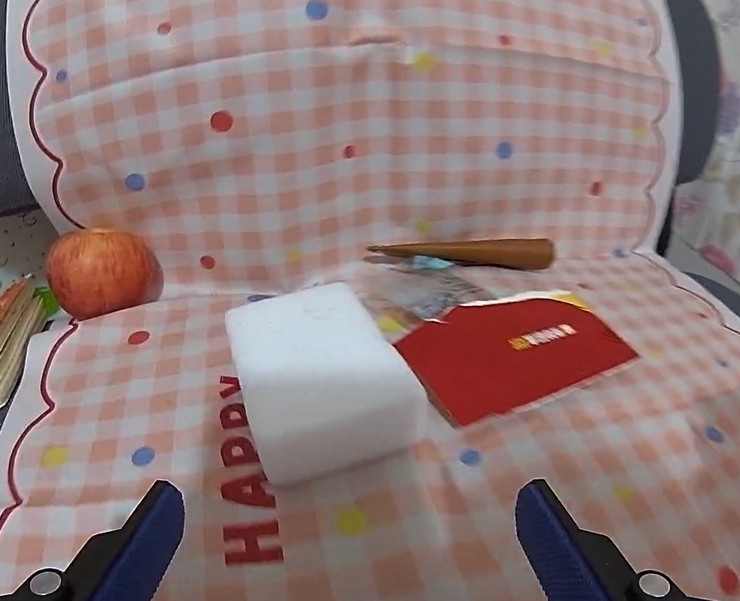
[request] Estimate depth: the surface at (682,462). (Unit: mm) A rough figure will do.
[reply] 200
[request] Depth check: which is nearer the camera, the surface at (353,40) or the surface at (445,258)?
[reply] surface at (353,40)
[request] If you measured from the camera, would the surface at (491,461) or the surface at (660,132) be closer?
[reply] surface at (491,461)
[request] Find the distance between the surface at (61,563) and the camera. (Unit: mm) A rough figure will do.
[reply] 135
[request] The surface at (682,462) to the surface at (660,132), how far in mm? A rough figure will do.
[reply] 339
